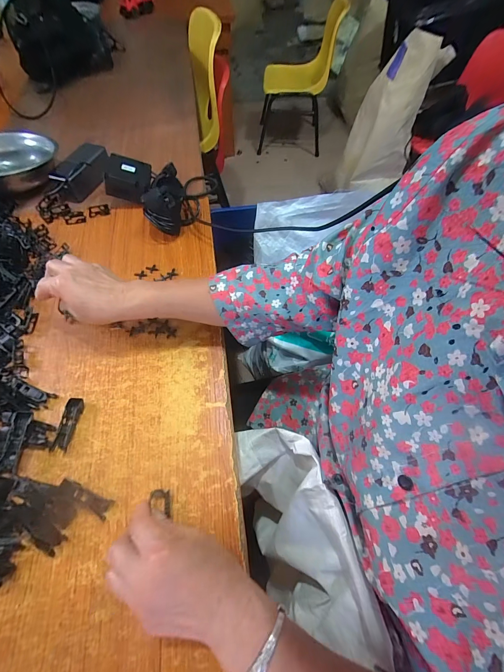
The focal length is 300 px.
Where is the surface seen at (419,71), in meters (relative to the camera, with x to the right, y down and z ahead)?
(0.603, -0.955, 1.072)

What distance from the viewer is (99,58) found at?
1032 millimetres

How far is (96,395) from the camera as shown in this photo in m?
0.41

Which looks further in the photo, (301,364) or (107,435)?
(301,364)

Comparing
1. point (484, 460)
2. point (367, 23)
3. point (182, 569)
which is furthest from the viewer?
point (367, 23)

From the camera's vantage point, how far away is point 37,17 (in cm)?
86.5

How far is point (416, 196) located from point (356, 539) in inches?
13.42

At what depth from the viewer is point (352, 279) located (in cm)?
27.9

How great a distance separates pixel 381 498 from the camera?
0.879 ft

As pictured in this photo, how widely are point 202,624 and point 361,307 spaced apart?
303 mm

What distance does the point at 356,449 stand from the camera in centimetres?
30.0

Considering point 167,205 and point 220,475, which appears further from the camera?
point 167,205

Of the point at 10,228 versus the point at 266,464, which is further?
the point at 10,228

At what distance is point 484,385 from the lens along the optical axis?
0.655ft

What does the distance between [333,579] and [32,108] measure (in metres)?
1.36

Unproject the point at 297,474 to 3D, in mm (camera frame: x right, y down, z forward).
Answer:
(67, 202, 436)

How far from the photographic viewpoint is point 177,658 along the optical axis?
0.28 m

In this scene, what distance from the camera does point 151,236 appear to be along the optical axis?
0.56 meters

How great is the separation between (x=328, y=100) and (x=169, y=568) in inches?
111.87

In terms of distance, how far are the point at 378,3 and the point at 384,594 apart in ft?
9.77

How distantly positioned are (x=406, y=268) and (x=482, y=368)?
0.325ft

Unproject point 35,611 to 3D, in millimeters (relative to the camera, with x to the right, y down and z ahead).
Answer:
(-215, 274, 296)

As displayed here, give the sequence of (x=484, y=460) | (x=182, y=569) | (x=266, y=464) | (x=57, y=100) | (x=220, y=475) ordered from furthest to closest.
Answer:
(x=57, y=100) → (x=266, y=464) → (x=220, y=475) → (x=182, y=569) → (x=484, y=460)
